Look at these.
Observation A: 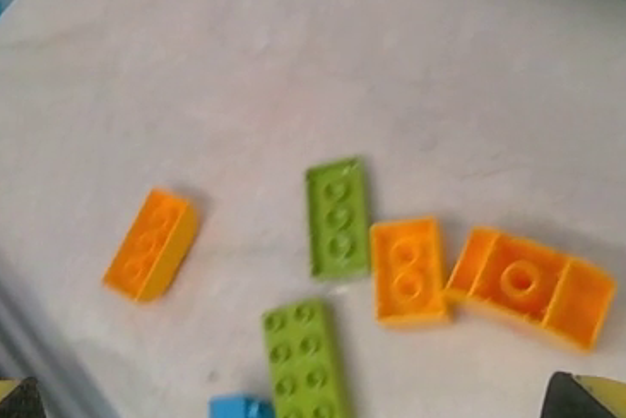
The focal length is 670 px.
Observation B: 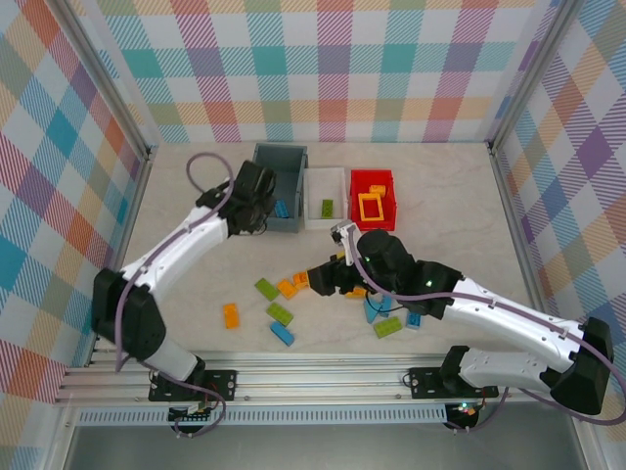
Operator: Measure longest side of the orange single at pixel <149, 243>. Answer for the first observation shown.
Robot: roughly 6.4 centimeters
